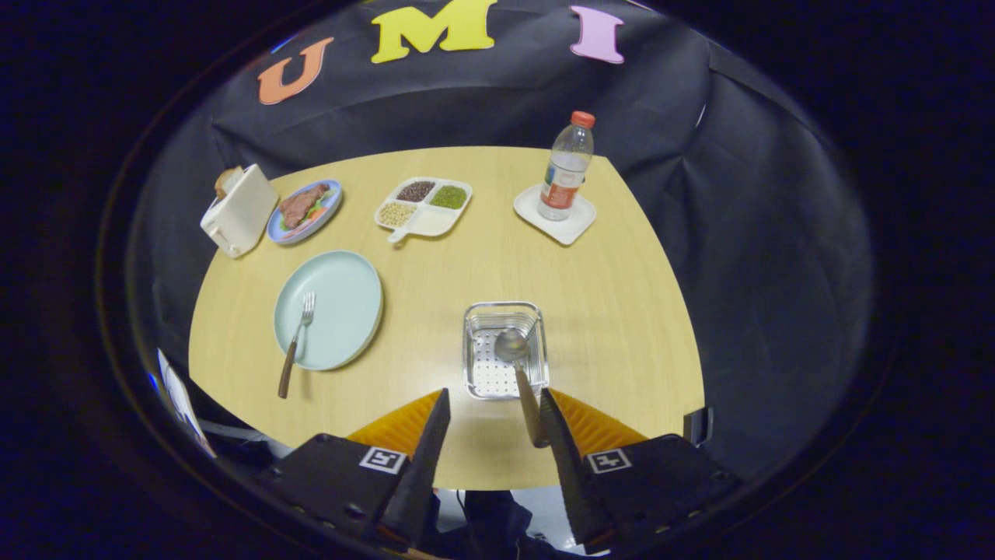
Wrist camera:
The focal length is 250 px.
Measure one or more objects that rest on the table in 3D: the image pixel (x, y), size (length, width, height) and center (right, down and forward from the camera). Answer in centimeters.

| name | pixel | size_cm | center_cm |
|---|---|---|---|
| white divided tray | [426, 219] | [15.9, 15.6, 2.4] | [-13.7, -13.5, 42.7] |

